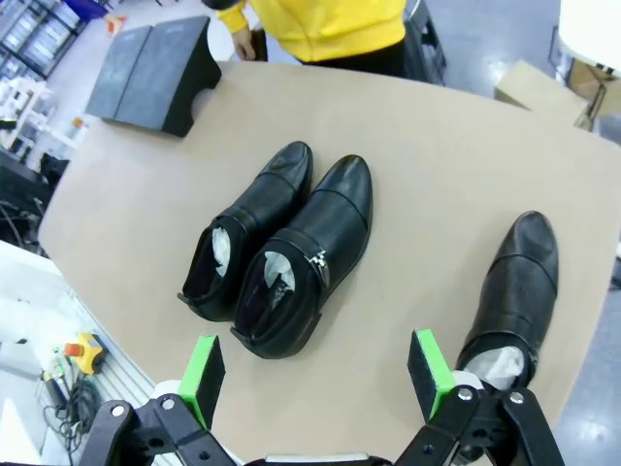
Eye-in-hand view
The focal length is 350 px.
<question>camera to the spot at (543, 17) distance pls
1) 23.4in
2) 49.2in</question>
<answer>2</answer>
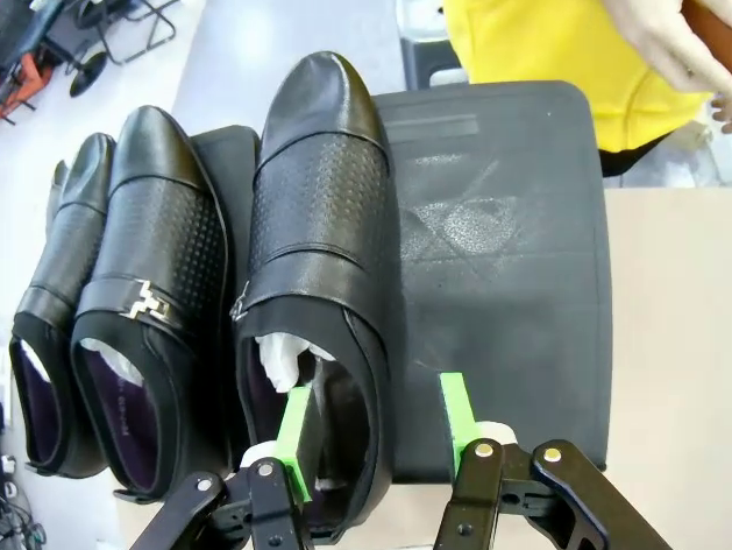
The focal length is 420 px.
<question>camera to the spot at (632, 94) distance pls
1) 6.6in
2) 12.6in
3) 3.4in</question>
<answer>2</answer>
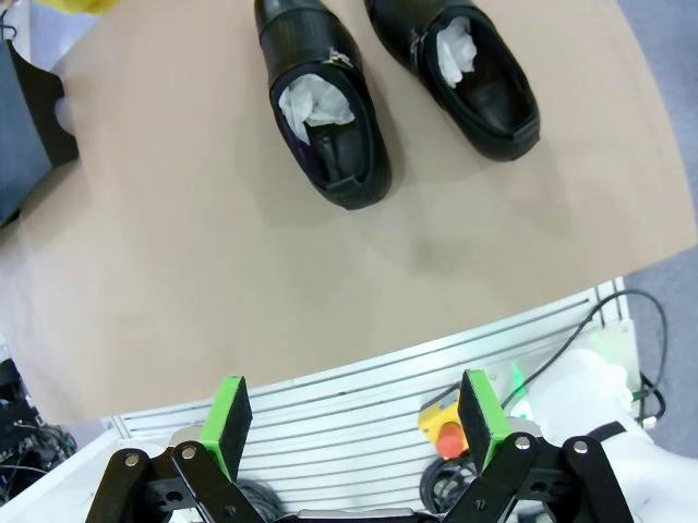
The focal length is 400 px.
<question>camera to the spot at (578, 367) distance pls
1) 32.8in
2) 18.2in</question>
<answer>2</answer>
